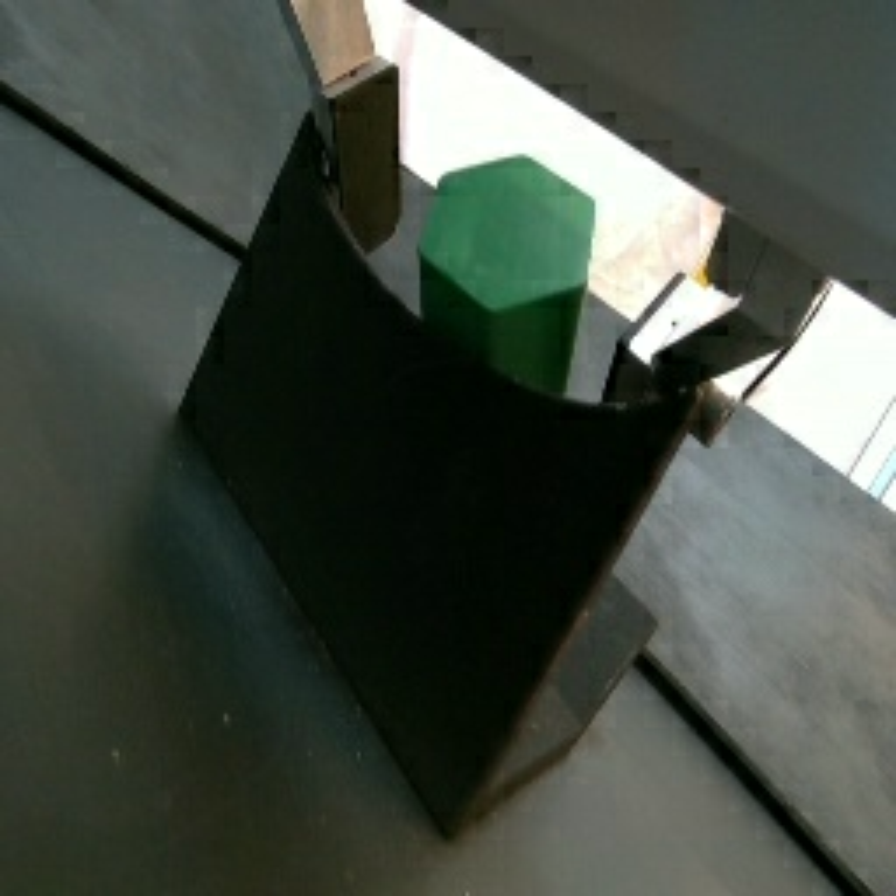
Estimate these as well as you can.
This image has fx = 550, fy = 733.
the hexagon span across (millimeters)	35
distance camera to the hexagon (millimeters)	116
